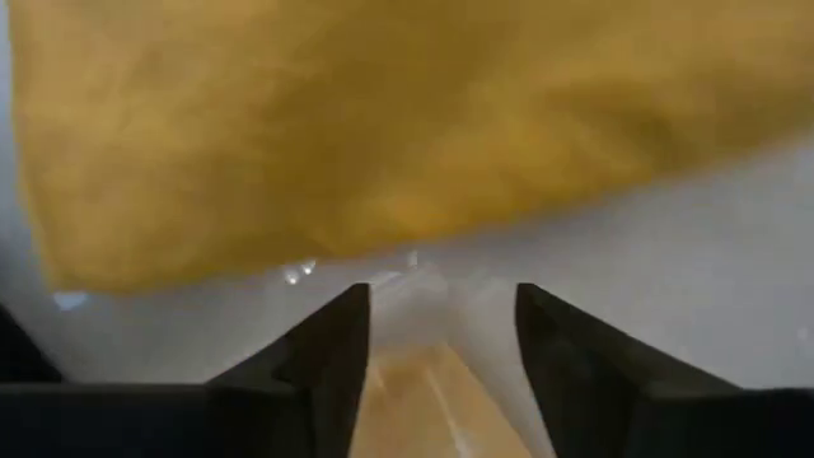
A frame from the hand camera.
Up or down in my own frame, to aim at the yellow towel seen at (256, 134)? Reply in plain English.
Seen from the hand camera, aiming at the yellow towel seen at (256, 134) calls for a shift up.

How far forward must the end effector still travel before its fingertips draw level with the yellow towel seen at (256, 134)? Reply in plain English.
Moving straight along its axis, the tool tip reaches the level of the yellow towel seen at (256, 134) after 5.9 cm.

Sideways distance, fingertips to the yellow towel seen at (256, 134)? Reply in plain English.
For the fingers to line up with the yellow towel seen at (256, 134), the hand should shift 6.7 cm left.

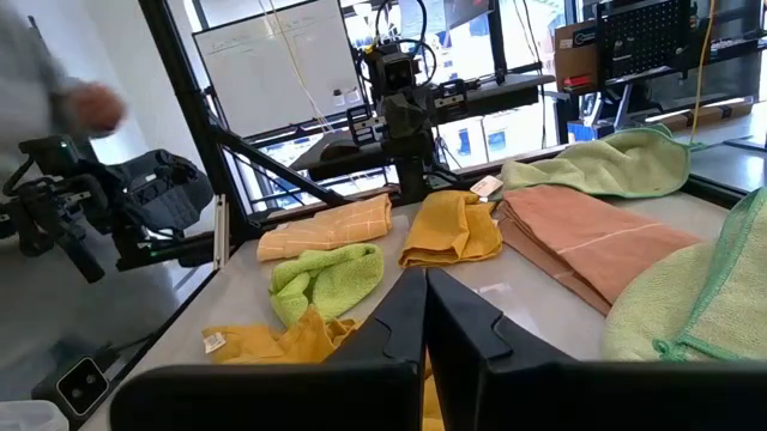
Up or down in my own frame, to aim at the fluffy green towel seen at (688, 315)? Reply in plain English.
Seen from the hand camera, aiming at the fluffy green towel seen at (688, 315) calls for a shift down.

How far forward must the end effector still travel before its fingertips draw level with the yellow towel seen at (254, 346)? Reply in plain English.
Moving straight along its axis, the tool tip reaches the level of the yellow towel seen at (254, 346) after 21.7 cm.

Sideways distance, fingertips to the yellow towel seen at (254, 346)? Reply in plain English.
For the fingers to line up with the yellow towel seen at (254, 346), the hand should shift 14.4 cm left.

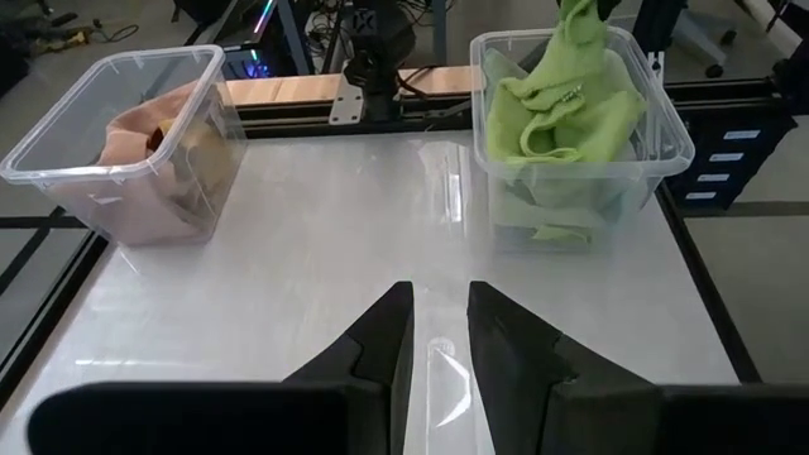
Up or down in my own frame, to aim at the green towel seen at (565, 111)? Reply in plain English.
Seen from the hand camera, aiming at the green towel calls for a shift up.

How far forward must the end effector still travel before its fingertips draw level with the green towel? Reply in plain English.
Moving straight along its axis, the tool tip reaches the level of the green towel after 33.1 cm.

Sideways distance, fingertips to the green towel? Reply in plain English.
For the fingers to line up with the green towel, the hand should shift 14.8 cm right.

